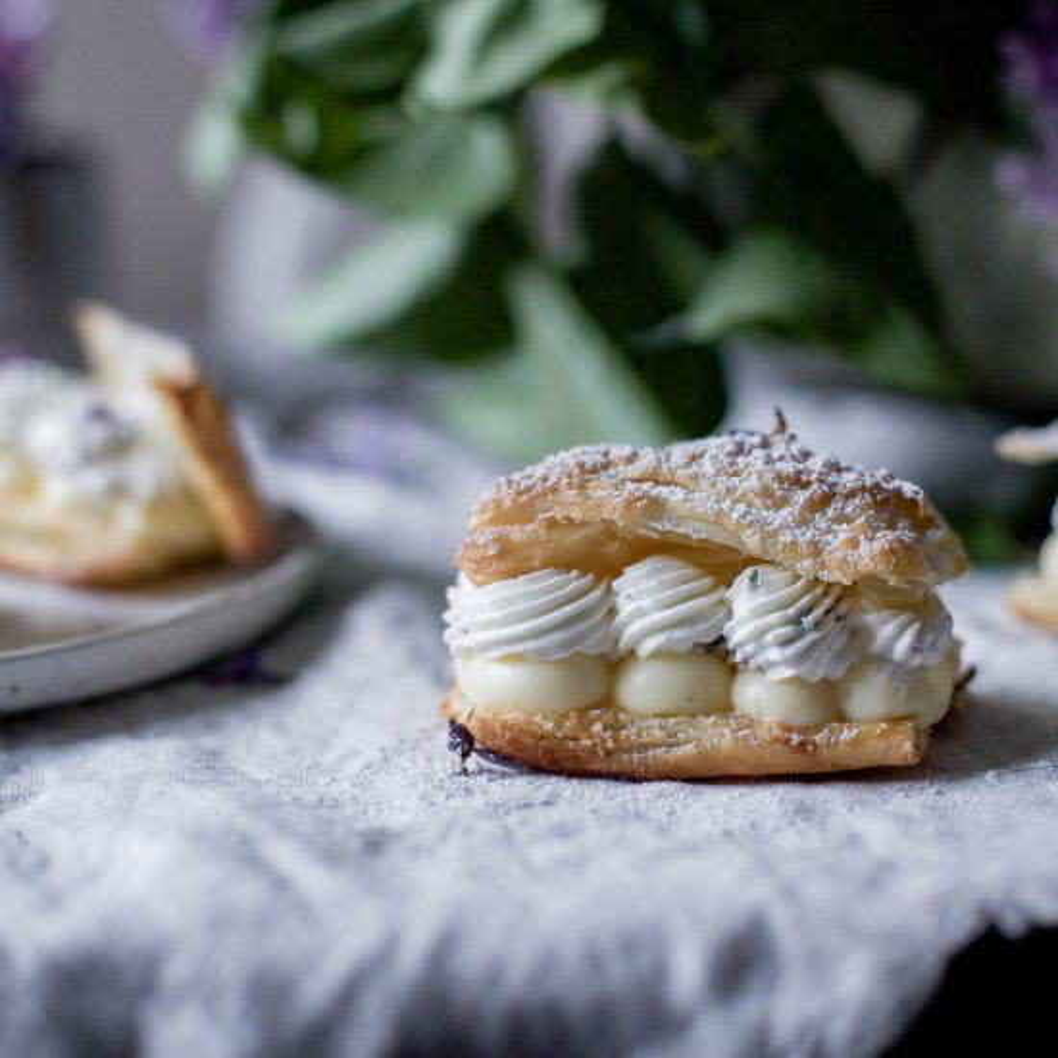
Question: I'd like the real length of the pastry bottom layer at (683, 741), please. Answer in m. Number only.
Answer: 0.085

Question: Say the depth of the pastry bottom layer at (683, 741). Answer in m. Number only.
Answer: 0.419

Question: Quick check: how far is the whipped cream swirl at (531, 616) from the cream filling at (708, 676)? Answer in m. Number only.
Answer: 0.033

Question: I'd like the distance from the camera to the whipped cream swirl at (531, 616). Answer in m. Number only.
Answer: 0.421

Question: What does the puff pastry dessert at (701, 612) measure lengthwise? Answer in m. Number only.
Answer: 0.088

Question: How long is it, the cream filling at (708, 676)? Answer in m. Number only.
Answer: 0.089

